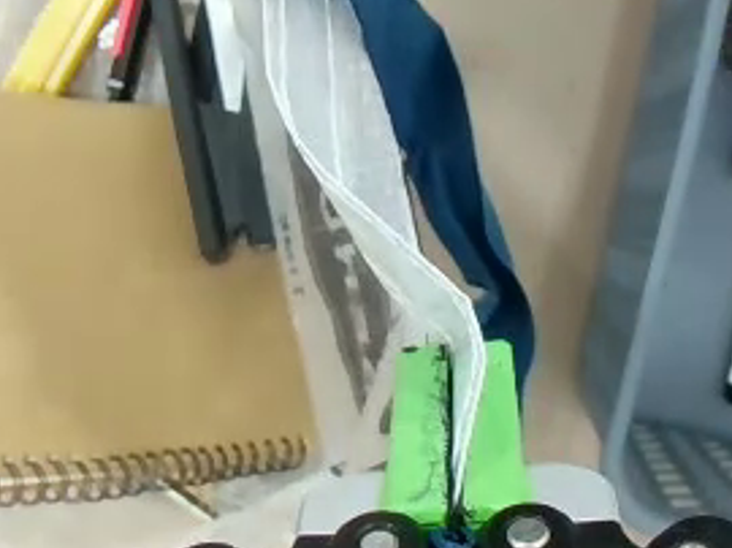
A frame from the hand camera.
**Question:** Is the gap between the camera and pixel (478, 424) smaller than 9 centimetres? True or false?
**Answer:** false

